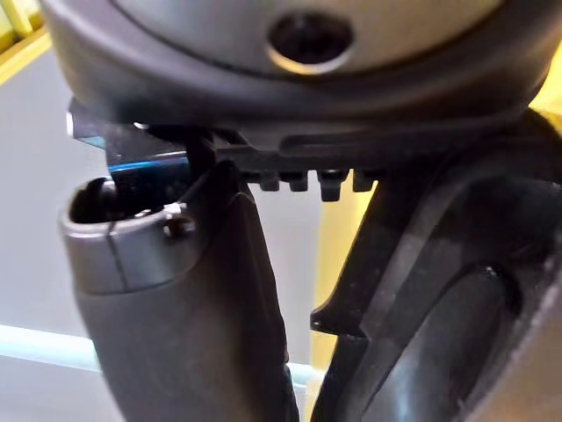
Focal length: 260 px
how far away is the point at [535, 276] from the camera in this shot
61 millimetres
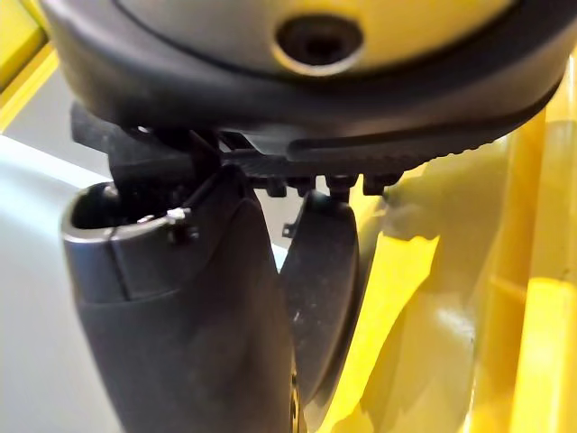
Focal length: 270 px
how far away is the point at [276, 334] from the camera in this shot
76 millimetres
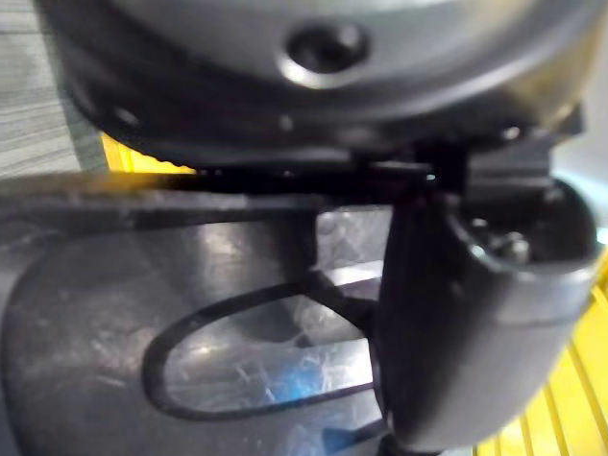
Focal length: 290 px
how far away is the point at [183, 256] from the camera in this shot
70 millimetres
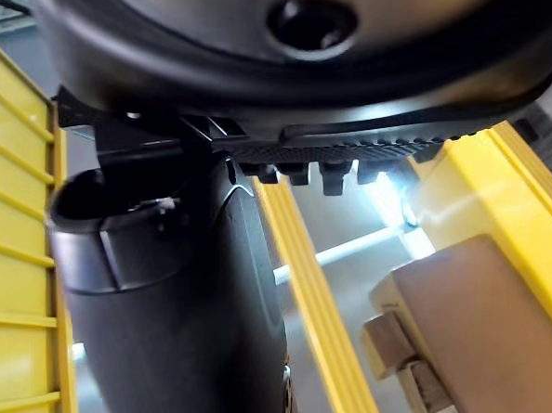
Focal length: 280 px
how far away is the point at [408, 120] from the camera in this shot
60 millimetres
